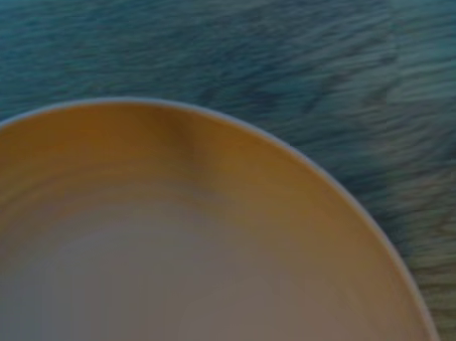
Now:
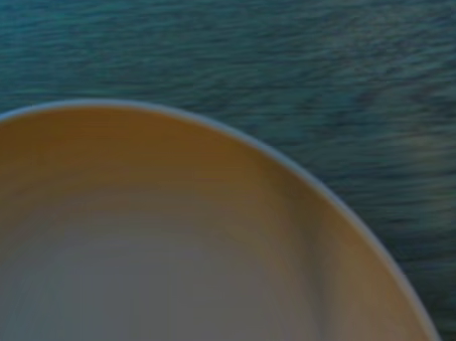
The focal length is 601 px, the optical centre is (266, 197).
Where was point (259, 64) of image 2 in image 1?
[119, 74]
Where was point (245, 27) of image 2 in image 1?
[107, 45]
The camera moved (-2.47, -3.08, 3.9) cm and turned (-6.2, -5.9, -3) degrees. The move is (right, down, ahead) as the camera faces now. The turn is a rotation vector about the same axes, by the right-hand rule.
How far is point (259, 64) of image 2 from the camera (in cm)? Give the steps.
Match in image 1: (119, 74)
Lens distortion: small
With the camera's turn undone = (119, 74) rotated by (6.2, 5.9, 3) degrees = (188, 1)
Shift in x = 188 - 259 = -71 px
Pixels from centre = 188 - 266 = -78 px
Depth = (focal length * move right - pixels from centre * move ahead) / shift = (601 * (-2.47) - (-78) * 3.9) / (-71) = (-1484.47 - (-304.2)) / (-71) = -1180.27 / (-71) = 16.6 cm
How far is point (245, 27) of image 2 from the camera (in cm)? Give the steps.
Match in image 1: (107, 45)
Lens distortion: small
With the camera's turn undone = (107, 45) rotated by (6.2, 5.9, 3) degrees = (177, -29)
Shift in x = 177 - 245 = -68 px
Pixels from centre = 177 - 266 = -89 px
Depth = (focal length * move right - pixels from centre * move ahead) / shift = (601 * (-2.47) - (-89) * 3.9) / (-68) = (-1484.47 - (-347.1)) / (-68) = -1137.37 / (-68) = 16.7 cm
